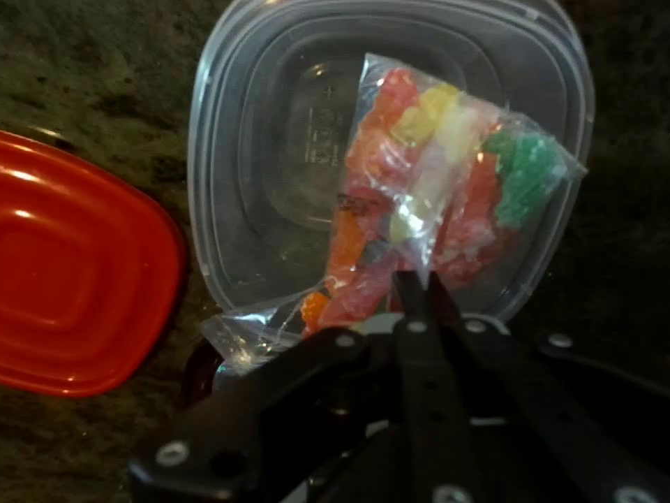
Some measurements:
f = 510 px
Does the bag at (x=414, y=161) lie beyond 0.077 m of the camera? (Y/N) Y
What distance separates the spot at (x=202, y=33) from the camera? 0.252 m
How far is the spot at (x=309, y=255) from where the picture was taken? 0.301 m
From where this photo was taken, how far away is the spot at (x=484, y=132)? 0.157 m
